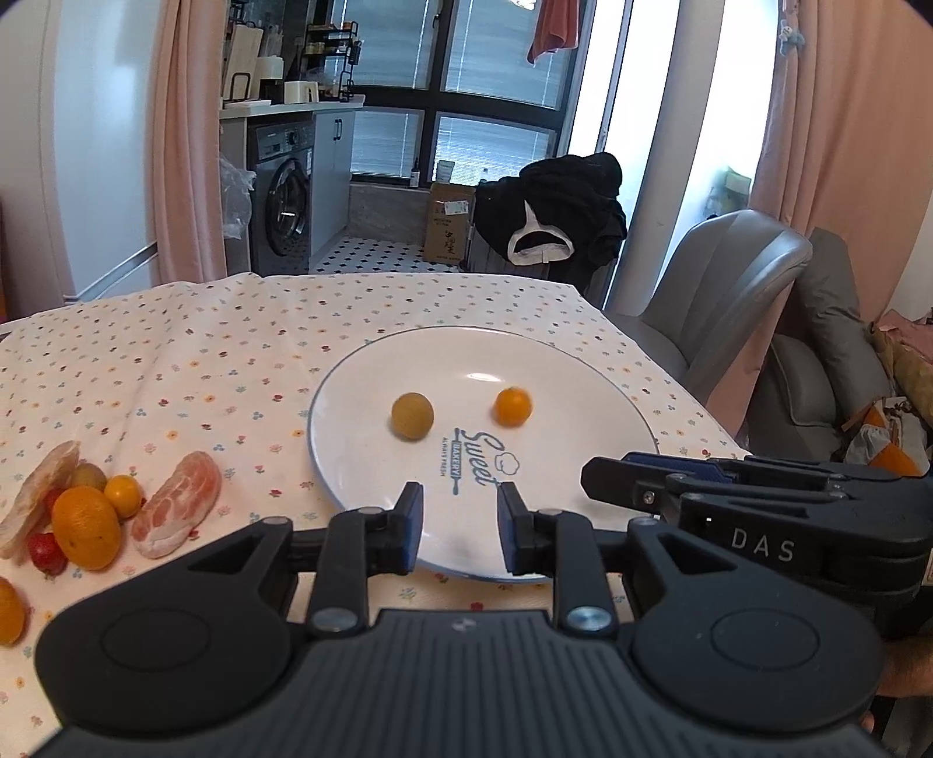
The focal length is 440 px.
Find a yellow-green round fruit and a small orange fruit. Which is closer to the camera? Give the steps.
Yellow-green round fruit: at (411, 414), depth ≈ 25.8 cm
Small orange fruit: at (514, 406), depth ≈ 28.4 cm
Compare the depths: 25.8 < 28.4
Answer: yellow-green round fruit
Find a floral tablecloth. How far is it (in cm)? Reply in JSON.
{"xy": [175, 362], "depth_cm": 28.9}
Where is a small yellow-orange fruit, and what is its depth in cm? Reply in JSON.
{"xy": [124, 494], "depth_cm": 18.0}
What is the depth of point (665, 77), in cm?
90.4
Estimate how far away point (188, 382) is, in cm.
28.3
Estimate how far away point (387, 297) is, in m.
0.437
